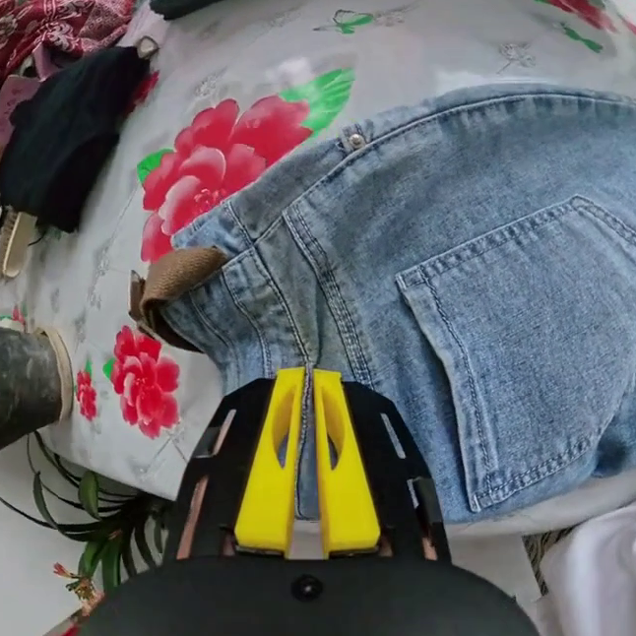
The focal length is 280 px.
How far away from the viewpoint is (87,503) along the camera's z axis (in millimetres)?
386

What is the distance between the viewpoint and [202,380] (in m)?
0.228

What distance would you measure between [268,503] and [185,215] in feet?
0.831

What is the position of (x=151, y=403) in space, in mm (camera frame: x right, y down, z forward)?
(-179, 83, 252)

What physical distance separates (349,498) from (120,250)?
0.341 meters

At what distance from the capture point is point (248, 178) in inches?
8.40

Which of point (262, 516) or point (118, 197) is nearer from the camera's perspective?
point (262, 516)

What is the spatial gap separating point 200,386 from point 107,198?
0.283 meters

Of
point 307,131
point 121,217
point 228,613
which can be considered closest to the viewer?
point 228,613

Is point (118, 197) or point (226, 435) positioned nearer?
point (226, 435)

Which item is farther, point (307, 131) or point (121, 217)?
point (121, 217)

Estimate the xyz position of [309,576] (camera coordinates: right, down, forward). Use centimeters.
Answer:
(-0.2, 5.0, 3.9)

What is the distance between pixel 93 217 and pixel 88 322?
0.145 metres

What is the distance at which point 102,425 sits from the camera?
0.291 m

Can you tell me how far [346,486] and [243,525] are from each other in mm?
30

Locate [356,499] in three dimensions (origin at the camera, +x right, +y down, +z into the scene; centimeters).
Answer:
(1.1, 4.8, 6.2)

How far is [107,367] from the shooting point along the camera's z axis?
283mm

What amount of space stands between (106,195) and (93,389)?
0.860ft

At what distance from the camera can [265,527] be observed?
53 millimetres

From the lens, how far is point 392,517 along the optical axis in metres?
0.057

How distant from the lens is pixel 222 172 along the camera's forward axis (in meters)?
0.223

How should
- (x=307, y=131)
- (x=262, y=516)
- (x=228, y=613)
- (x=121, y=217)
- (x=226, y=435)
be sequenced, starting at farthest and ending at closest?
(x=121, y=217) → (x=307, y=131) → (x=226, y=435) → (x=262, y=516) → (x=228, y=613)

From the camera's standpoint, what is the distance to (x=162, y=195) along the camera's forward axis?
24.7cm
